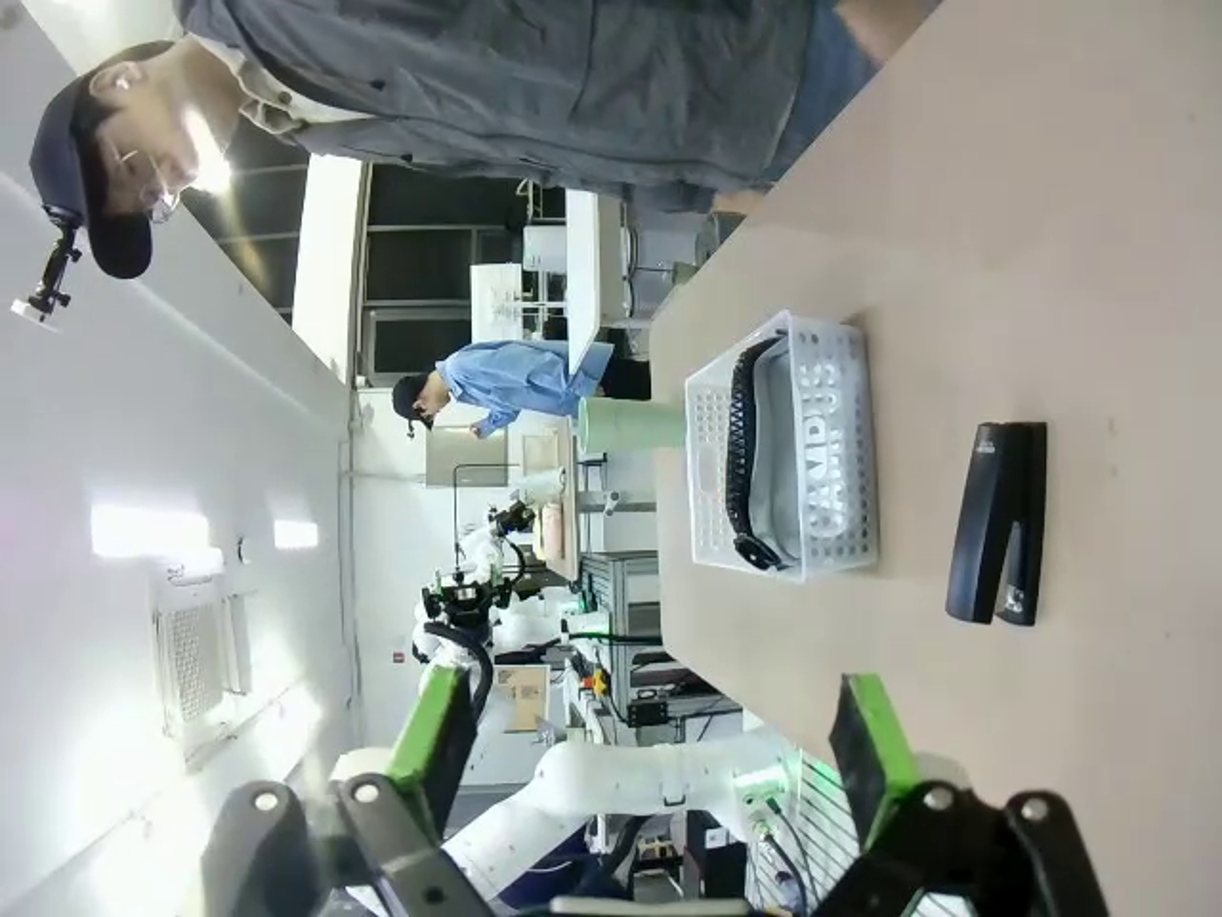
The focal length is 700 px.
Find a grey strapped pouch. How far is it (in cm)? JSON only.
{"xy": [774, 459], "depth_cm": 54.3}
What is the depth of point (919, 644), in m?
0.514
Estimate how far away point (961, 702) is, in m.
0.450
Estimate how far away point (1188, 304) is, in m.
0.218
